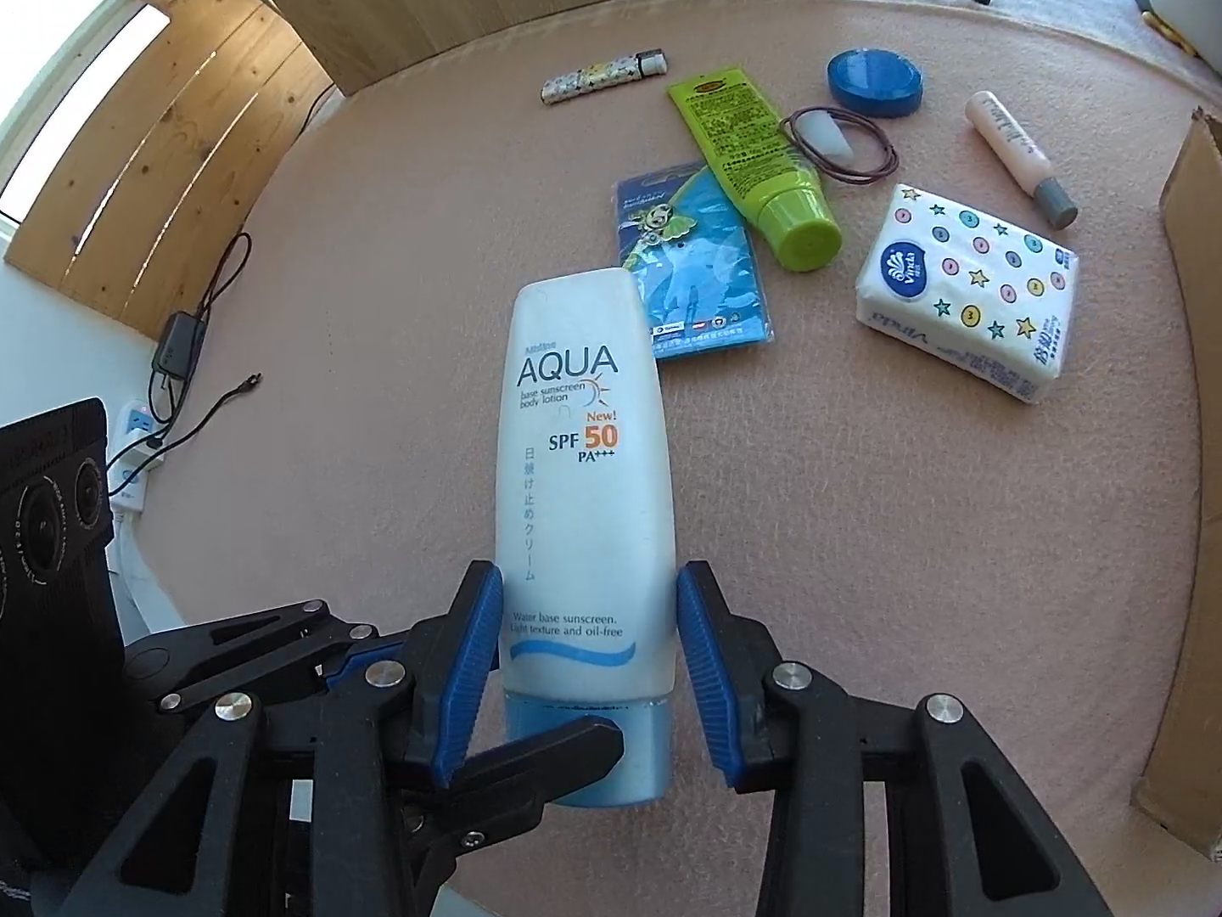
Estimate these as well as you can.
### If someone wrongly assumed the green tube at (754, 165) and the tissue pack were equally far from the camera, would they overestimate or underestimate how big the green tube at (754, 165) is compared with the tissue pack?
Underestimate

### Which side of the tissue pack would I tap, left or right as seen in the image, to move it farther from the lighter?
Left

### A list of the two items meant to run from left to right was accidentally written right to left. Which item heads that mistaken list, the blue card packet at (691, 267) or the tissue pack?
The tissue pack

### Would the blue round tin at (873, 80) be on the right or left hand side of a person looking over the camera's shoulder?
Right

